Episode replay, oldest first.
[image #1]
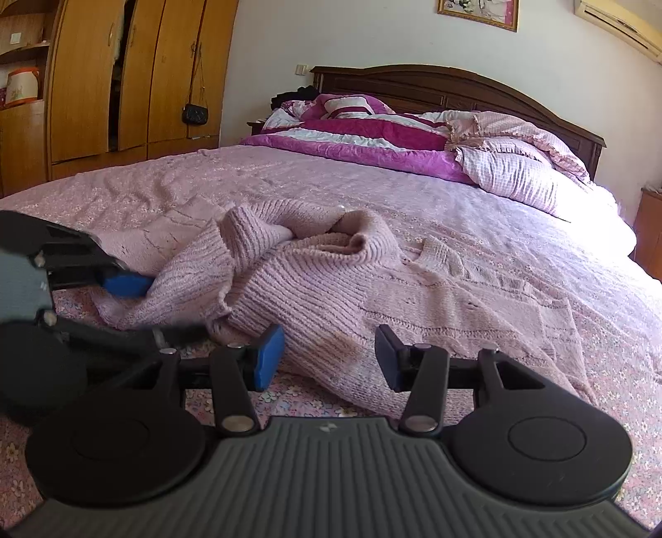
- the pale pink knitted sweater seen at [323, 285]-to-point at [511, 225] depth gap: 1.5 feet
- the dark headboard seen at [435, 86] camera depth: 5.8 feet
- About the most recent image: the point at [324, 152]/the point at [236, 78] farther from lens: the point at [236, 78]
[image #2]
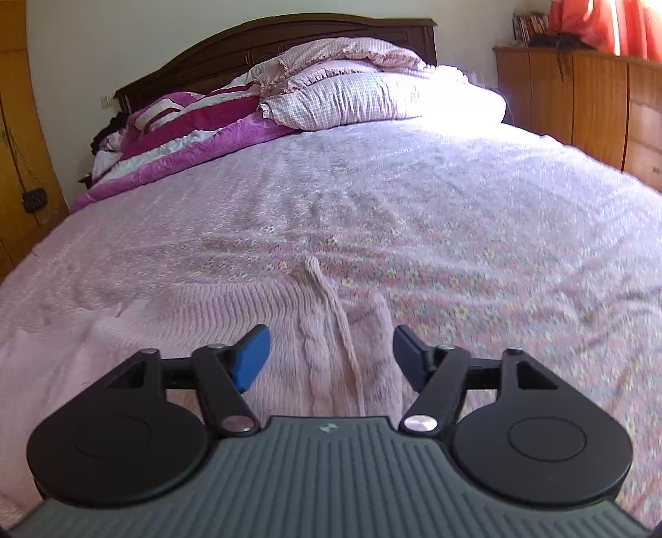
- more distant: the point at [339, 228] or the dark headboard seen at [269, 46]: the dark headboard seen at [269, 46]
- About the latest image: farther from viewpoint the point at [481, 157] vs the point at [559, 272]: the point at [481, 157]
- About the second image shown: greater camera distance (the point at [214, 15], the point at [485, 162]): the point at [214, 15]
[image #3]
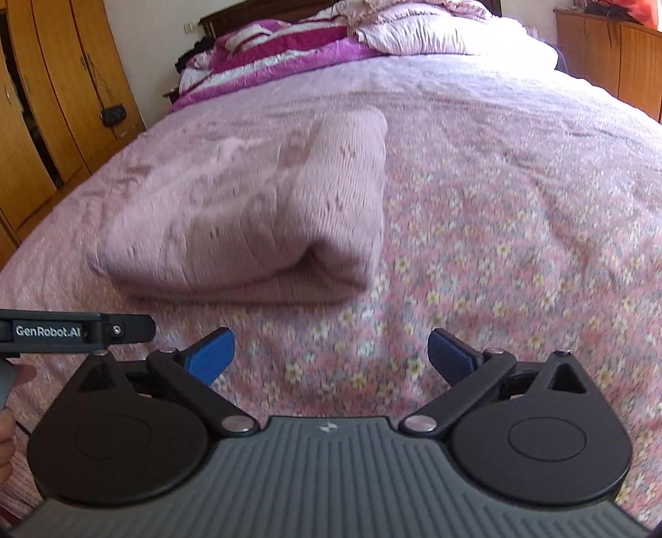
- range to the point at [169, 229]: 0.7 feet
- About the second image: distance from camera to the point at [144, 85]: 5.1 feet
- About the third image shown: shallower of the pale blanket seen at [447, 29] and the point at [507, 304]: the point at [507, 304]
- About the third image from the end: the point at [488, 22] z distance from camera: 4.8 feet
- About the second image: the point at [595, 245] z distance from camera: 0.8 feet
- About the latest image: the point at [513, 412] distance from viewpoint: 0.2 feet
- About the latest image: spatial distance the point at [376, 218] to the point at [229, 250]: 0.3 feet
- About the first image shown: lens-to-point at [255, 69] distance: 7.5 feet
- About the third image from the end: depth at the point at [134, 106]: 5.4 feet
